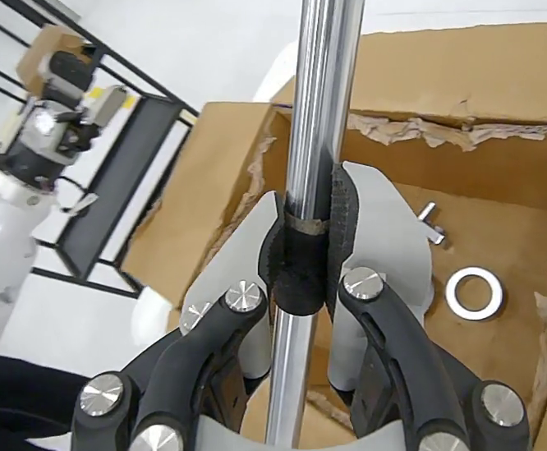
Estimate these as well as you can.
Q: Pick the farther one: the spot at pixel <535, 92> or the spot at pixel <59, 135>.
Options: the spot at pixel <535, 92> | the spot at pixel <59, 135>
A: the spot at pixel <59, 135>
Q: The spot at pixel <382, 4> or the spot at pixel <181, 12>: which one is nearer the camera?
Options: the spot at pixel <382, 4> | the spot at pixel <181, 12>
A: the spot at pixel <382, 4>
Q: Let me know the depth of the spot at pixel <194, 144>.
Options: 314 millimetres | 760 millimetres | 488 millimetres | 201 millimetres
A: 488 millimetres
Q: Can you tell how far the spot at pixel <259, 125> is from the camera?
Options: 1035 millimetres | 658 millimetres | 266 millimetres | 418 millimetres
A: 418 millimetres
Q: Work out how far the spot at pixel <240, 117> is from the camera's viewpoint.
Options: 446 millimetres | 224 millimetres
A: 446 millimetres
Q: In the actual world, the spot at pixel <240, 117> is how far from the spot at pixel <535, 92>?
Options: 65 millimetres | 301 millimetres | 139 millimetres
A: 301 millimetres
